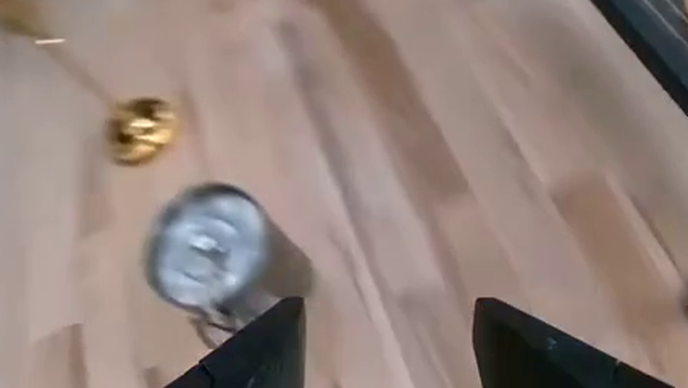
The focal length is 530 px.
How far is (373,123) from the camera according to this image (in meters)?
0.409

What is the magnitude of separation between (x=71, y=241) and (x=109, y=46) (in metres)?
0.208

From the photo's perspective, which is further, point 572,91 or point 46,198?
point 46,198

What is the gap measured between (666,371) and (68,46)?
1.931ft

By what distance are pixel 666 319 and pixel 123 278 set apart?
14.94 inches

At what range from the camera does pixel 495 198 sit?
359mm

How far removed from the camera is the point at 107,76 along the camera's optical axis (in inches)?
20.06

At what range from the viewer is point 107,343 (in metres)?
0.385

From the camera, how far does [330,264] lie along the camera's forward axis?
36.8 cm

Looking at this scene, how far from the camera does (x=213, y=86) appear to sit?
46.9 centimetres

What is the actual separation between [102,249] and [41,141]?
14.8 centimetres

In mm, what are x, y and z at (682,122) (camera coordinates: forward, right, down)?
(350, 228, -48)

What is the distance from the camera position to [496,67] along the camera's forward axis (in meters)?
0.404

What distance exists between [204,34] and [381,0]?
16.9cm

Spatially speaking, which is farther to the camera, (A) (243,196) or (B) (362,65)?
(B) (362,65)

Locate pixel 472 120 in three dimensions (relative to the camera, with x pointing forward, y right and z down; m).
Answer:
(0.389, 0.095, -0.054)

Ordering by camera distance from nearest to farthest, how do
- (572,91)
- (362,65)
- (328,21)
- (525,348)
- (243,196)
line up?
(525,348), (243,196), (572,91), (362,65), (328,21)

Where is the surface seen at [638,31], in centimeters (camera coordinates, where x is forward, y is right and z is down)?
(23.2, 13.0, -7.1)

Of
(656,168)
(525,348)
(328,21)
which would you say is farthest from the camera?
(328,21)

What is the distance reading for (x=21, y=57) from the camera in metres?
0.555

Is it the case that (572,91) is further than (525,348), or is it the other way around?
(572,91)

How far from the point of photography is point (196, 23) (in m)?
0.509

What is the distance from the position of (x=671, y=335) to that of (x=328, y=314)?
21.0cm
